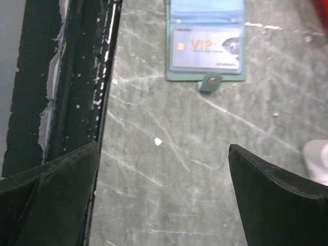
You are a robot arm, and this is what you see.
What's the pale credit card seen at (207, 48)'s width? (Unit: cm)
5.5 centimetres
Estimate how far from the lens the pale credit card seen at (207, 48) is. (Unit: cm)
28.6 centimetres
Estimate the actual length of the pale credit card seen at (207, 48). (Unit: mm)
89 millimetres
